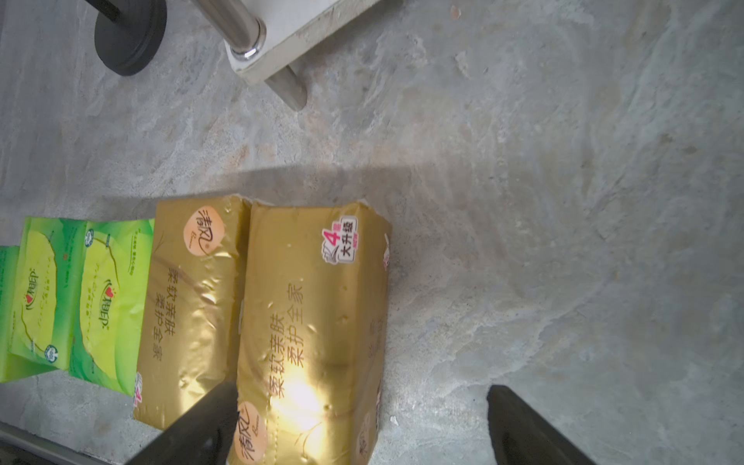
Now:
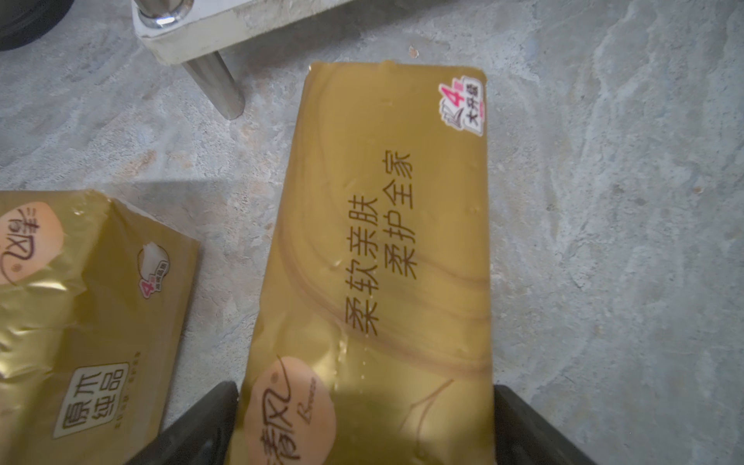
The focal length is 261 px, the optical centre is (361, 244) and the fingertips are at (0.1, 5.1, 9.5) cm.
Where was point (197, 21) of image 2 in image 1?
[272, 49]
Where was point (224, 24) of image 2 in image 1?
[290, 45]
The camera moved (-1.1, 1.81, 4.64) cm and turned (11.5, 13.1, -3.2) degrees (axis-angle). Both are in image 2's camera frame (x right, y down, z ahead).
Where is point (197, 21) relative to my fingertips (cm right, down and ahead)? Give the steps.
Same point in image 1: (272, 49)
Lens distortion: small
With the camera's turn undone = (272, 49) rotated by (-11.5, -13.1, 3.2) degrees = (225, 101)
Parallax in y = 101 - 21 = 80 px
Pixels from centre = 101 - 244 = -143 px
Depth = (focal length * move down - pixels from centre * move ahead) / parallax = (261 * 1.81 - (-143) * 4.64) / 80 = (472.41 - (-663.52)) / 80 = 1135.93 / 80 = 14.2 cm
Right of the camera ≈ -8.9 cm
Down from the camera ≈ -11.4 cm
Offset = (right, down, depth) - fingertips = (-8.9, -11.4, 14.2) - (0.1, 5.1, 9.5) = (-9.0, -16.5, 4.7) cm
Is that point where the fingertips would close? no
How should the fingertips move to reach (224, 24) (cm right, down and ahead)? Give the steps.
Same point in image 1: (290, 45)
Lens distortion: small
With the camera's turn undone = (290, 45) rotated by (-11.5, -13.1, 3.2) degrees = (244, 101)
Parallax in y = 101 - 24 = 77 px
Pixels from centre = 101 - 244 = -143 px
Depth = (focal length * move down - pixels from centre * move ahead) / parallax = (261 * 1.81 - (-143) * 4.64) / 77 = (472.41 - (-663.52)) / 77 = 1135.93 / 77 = 14.8 cm
Right of the camera ≈ -7.8 cm
Down from the camera ≈ -11.7 cm
Offset = (right, down, depth) - fingertips = (-7.8, -11.7, 14.8) - (0.1, 5.1, 9.5) = (-7.9, -16.8, 5.3) cm
Is that point where the fingertips would close? no
